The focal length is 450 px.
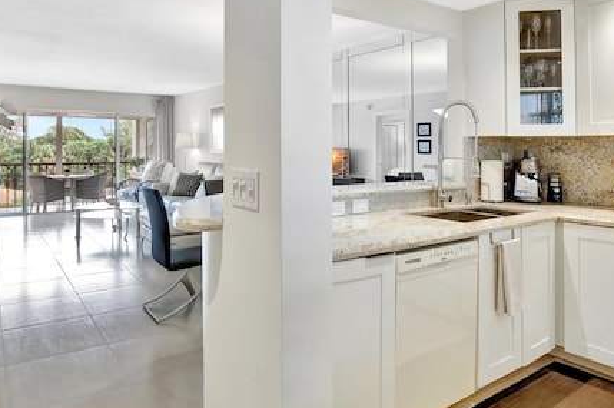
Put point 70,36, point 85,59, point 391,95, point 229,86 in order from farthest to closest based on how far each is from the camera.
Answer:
point 85,59, point 70,36, point 391,95, point 229,86

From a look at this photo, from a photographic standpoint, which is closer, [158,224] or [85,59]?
[158,224]

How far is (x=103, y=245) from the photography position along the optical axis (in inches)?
219

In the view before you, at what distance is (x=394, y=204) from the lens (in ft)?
9.44

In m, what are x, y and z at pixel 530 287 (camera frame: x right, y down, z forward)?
(1.22, 0.45, 2.66)

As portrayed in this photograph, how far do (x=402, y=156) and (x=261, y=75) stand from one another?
7.86ft

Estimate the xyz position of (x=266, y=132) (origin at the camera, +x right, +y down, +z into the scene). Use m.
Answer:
(-0.13, -0.23, 1.40)

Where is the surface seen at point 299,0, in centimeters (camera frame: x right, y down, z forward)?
(-2, -62, 134)

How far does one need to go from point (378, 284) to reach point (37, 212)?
26.7 feet

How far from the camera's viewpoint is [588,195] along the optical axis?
3311 mm

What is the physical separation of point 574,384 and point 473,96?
6.03 feet

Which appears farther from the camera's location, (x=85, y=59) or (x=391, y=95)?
(x=85, y=59)

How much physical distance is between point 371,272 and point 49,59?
5.56m

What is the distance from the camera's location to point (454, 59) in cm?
329

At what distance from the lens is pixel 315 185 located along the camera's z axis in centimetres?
144

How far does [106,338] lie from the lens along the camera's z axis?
2.94 m

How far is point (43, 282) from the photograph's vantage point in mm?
4045

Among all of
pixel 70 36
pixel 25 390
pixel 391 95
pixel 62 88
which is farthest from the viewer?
pixel 62 88

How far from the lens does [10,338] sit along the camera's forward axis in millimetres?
2904

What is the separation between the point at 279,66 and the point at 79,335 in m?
2.55

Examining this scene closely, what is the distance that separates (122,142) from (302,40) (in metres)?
8.66

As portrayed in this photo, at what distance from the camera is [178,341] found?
9.69 feet
